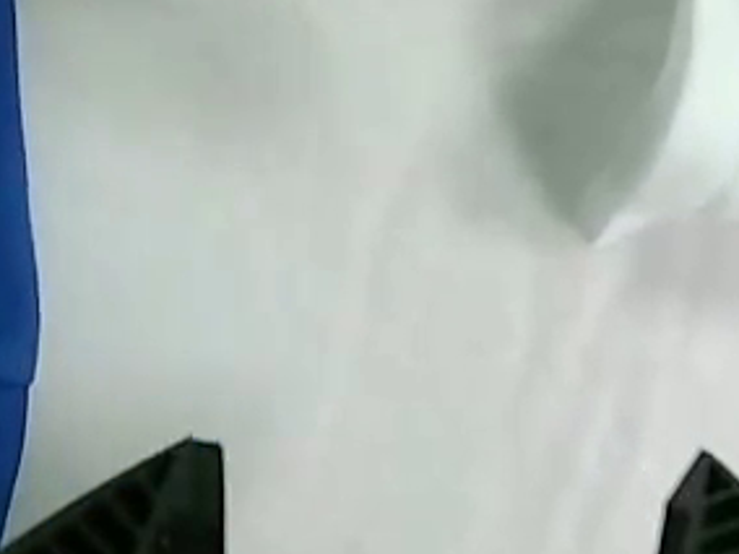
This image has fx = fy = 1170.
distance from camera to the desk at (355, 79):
17 centimetres
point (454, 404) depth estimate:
19 centimetres
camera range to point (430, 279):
18 centimetres
